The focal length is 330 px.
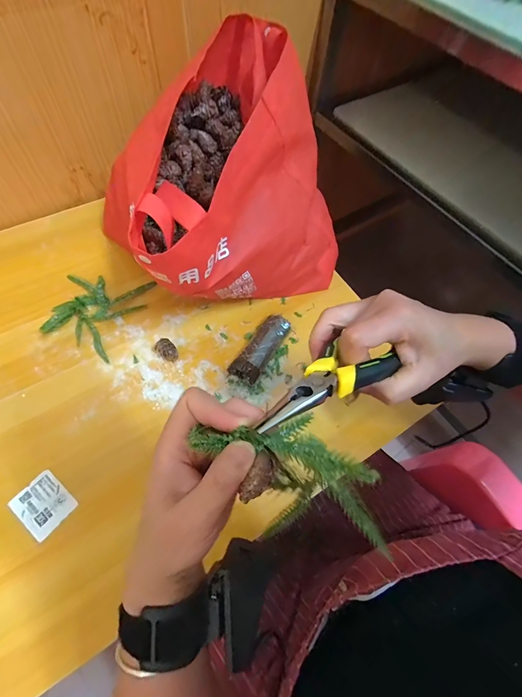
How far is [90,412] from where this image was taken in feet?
1.38

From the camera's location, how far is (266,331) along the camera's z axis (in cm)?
46.1

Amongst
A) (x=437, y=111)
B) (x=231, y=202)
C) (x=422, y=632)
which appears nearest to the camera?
(x=422, y=632)

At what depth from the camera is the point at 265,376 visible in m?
0.45

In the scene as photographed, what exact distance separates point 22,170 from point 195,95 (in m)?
0.29

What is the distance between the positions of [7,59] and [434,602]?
0.73 meters

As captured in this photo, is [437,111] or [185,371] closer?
[185,371]

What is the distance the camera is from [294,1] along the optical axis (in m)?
0.56

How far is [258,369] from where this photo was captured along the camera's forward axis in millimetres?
434

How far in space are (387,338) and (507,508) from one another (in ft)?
1.10

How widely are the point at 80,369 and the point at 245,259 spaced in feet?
0.87

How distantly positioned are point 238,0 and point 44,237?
476mm

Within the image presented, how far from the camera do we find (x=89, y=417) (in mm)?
417

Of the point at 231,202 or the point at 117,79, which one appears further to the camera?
the point at 117,79

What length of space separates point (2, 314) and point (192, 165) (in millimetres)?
353

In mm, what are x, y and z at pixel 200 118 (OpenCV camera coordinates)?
(-86, -329, 478)

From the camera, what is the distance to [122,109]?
533 millimetres

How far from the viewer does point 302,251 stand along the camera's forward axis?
470 millimetres

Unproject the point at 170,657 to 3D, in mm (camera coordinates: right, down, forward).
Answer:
(-55, 185, 201)

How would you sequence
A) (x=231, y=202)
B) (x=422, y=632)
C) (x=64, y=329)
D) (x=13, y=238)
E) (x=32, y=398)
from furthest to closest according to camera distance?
(x=13, y=238)
(x=64, y=329)
(x=32, y=398)
(x=231, y=202)
(x=422, y=632)

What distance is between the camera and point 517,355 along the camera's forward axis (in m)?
0.27

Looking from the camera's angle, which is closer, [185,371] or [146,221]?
[146,221]

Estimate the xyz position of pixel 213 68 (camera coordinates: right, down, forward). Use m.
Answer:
(-0.070, -0.416, 0.497)
